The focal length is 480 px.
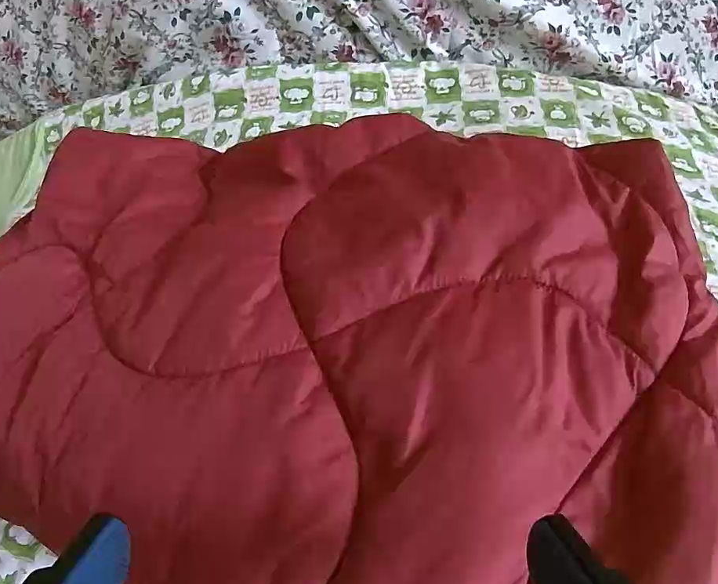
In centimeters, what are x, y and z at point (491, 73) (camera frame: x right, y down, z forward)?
(14.6, -24.6, 48.3)

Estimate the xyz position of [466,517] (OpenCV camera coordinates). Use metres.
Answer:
(0.035, 0.070, 0.137)

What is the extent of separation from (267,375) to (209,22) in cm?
50.0

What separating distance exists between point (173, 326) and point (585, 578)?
180mm

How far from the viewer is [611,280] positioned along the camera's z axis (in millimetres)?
199

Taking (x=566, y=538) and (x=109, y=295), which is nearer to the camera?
(x=566, y=538)

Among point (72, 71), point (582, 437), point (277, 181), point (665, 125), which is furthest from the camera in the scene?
point (72, 71)

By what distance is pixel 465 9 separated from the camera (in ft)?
1.545

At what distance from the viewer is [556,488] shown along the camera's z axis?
0.145 m

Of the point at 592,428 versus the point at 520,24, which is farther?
the point at 520,24

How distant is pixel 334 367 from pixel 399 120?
0.179 m

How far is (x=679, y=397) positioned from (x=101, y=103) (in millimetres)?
693

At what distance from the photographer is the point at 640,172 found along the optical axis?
235 millimetres

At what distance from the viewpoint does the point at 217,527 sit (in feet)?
0.471

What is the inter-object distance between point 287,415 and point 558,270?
0.418 ft

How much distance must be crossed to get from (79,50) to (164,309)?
55.3 centimetres

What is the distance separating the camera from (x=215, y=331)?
0.630 ft

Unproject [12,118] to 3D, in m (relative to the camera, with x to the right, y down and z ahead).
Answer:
(-0.542, -0.311, 0.600)

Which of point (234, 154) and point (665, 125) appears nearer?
point (234, 154)

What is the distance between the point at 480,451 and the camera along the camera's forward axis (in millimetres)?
149

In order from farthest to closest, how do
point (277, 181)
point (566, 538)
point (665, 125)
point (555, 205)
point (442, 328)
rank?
point (665, 125), point (277, 181), point (555, 205), point (442, 328), point (566, 538)

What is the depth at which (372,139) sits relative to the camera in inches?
10.96

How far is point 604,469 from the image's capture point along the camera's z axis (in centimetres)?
15.1
